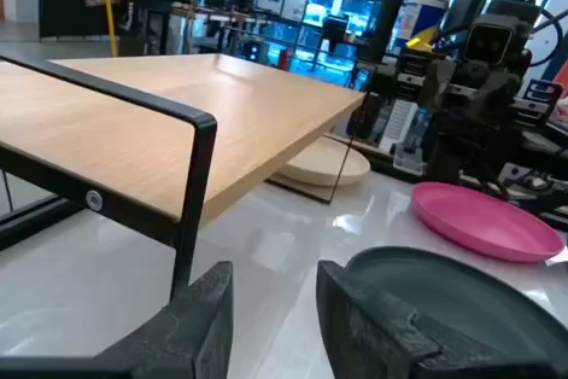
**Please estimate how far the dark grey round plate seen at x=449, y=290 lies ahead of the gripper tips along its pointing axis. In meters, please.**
0.231

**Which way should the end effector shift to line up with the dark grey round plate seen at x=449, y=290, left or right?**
right

